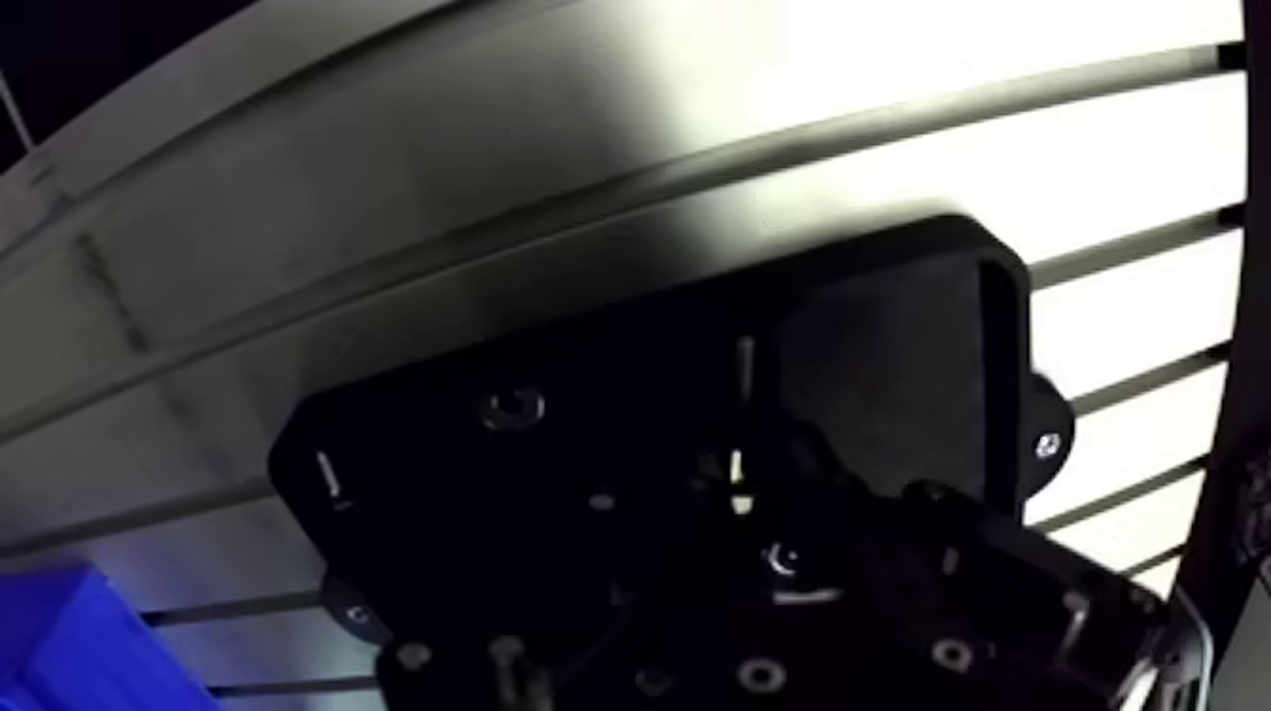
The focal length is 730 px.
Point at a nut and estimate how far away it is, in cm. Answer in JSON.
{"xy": [511, 407], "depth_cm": 18.3}
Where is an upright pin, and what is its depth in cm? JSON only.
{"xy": [744, 369], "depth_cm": 17.2}
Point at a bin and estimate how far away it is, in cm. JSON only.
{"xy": [76, 651], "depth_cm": 20.4}
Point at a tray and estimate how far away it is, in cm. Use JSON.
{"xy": [946, 322], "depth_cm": 17.1}
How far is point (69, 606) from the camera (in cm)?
20.9
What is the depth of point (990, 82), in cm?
14.5
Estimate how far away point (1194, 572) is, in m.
0.249
